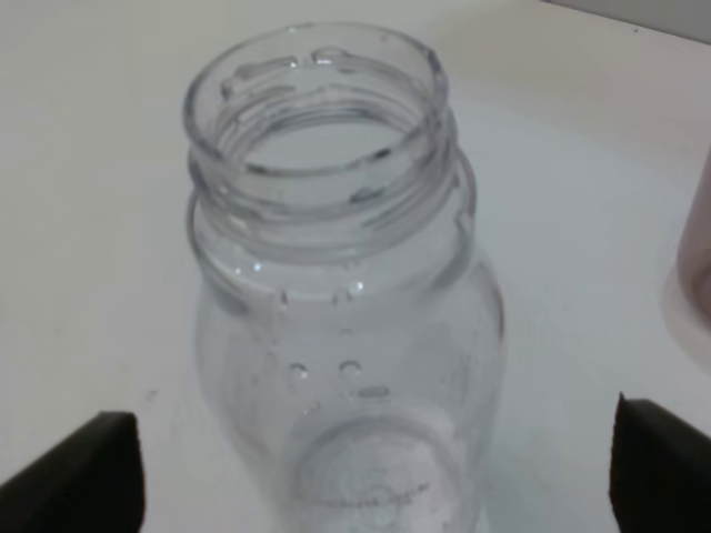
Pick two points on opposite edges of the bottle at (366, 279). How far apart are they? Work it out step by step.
Actual size ≈ 12.5 cm
Endpoints: (202, 292), (490, 270)
Apparent size = √((490 - 202)² + (292 - 270)²) = 289 px
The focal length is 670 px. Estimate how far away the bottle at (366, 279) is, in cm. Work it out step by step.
Distance = focal length · actual size / apparent size = 670 · 12.5 / 289 = 29.0 cm
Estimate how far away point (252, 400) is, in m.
0.256
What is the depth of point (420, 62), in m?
0.382
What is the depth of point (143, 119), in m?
0.371
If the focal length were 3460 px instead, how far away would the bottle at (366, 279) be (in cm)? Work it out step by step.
Distance = focal length · actual size / apparent size = 3460 · 12.5 / 289 = 149.7 cm
